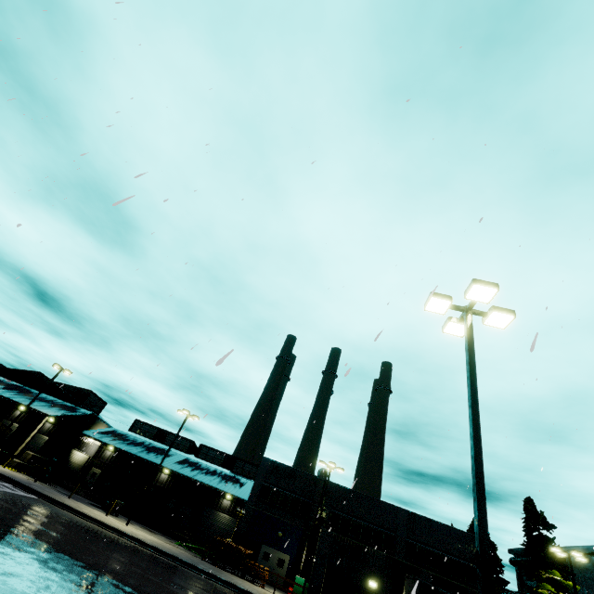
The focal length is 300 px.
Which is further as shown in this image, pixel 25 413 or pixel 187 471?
pixel 25 413

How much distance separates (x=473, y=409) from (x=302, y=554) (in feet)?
104

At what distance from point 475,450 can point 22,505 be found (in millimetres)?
24594

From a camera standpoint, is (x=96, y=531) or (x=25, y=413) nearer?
(x=96, y=531)

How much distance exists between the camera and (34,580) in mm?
8602

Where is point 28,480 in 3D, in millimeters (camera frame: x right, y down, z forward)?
(-24285, 16568, 26844)

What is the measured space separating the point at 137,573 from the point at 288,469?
23.3 metres

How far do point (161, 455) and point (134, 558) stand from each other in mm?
25808

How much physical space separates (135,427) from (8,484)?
27.0 meters

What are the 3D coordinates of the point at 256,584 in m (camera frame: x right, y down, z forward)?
(-3.46, 24.60, 25.44)

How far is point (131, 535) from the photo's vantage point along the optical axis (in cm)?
2114

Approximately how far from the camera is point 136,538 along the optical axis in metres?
21.0

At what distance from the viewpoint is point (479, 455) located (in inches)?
257

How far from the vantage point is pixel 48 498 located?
74.0 feet

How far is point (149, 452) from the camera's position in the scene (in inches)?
1550

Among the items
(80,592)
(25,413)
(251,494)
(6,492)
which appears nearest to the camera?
(80,592)

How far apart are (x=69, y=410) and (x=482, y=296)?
47733 mm

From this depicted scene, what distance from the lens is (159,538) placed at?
27.3 m

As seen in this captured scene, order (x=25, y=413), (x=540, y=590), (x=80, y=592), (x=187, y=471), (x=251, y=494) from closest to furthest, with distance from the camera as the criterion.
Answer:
(x=80, y=592) → (x=540, y=590) → (x=251, y=494) → (x=187, y=471) → (x=25, y=413)

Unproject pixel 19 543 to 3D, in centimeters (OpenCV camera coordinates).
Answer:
(-1033, 916, 1104)

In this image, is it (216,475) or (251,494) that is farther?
(216,475)

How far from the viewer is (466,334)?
8688 millimetres

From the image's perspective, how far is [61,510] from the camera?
70.4 ft
